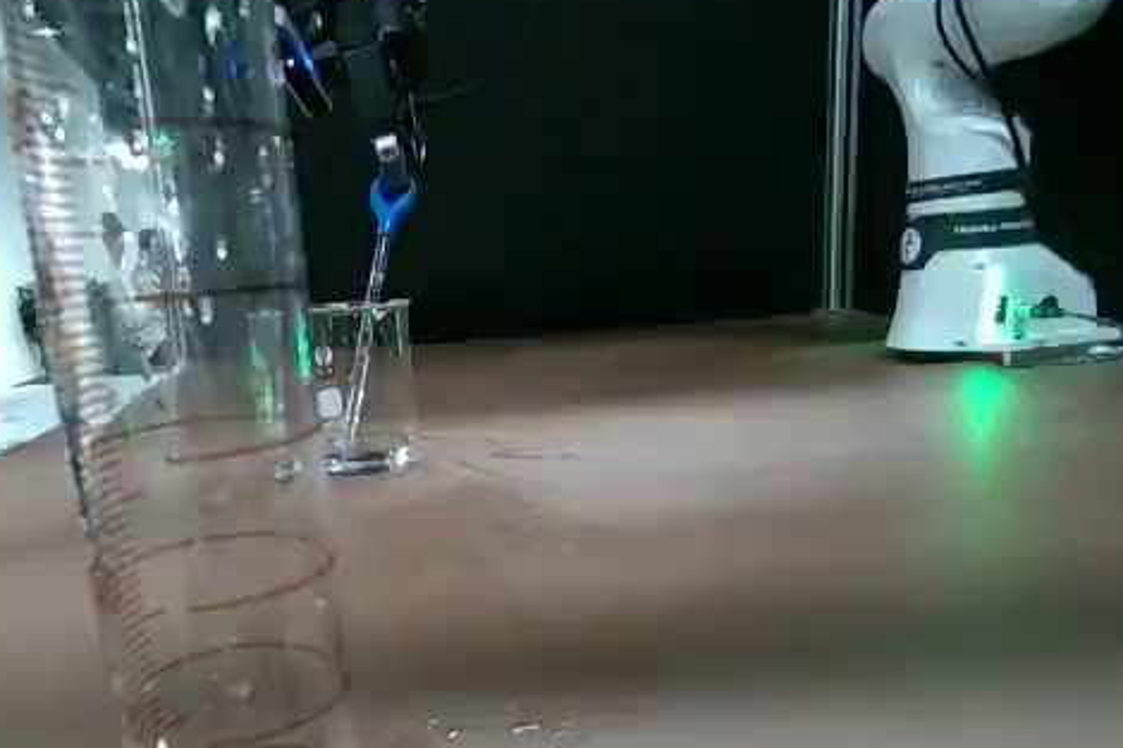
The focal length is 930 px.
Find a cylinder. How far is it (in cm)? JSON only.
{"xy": [132, 32], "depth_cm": 9.9}
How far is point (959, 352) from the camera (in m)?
0.954
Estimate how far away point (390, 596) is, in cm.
42.9
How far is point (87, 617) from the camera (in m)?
0.433
